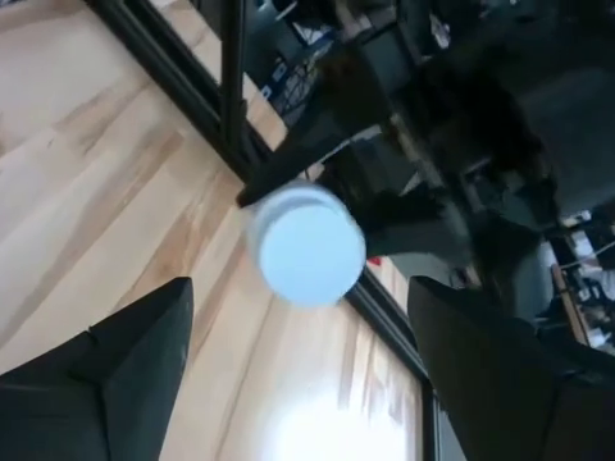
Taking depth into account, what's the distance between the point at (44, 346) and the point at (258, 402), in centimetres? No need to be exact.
My estimate is 20 cm.
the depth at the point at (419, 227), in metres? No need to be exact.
The camera is 0.19 m from the point at (419, 227).
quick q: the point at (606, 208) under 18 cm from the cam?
Yes
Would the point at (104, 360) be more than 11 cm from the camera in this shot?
No
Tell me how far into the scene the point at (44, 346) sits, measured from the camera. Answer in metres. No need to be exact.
The point at (44, 346) sits about 0.26 m away.
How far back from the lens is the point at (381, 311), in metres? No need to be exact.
Approximately 0.64 m.
